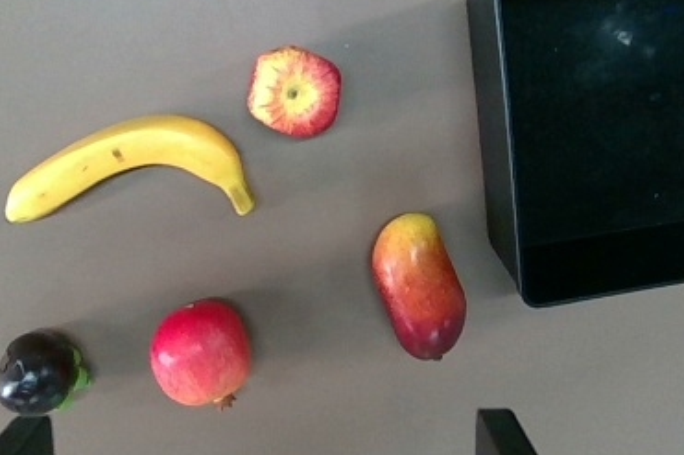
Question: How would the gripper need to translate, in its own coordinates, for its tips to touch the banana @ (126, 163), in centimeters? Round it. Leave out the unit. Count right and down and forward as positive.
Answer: [-13, -3, 37]

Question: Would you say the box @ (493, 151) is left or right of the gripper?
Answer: right

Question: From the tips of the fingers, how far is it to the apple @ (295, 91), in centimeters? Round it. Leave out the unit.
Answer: 36

